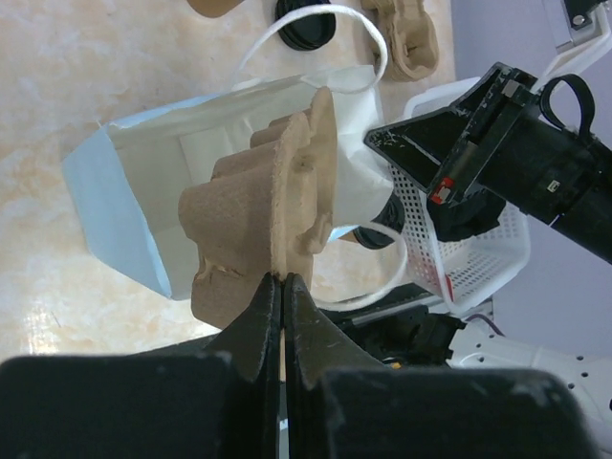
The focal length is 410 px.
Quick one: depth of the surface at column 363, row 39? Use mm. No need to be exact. 691 millimetres
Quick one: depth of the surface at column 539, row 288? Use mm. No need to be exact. 826 millimetres
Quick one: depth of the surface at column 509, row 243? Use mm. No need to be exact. 802 millimetres
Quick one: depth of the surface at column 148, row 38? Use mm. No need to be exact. 487 millimetres
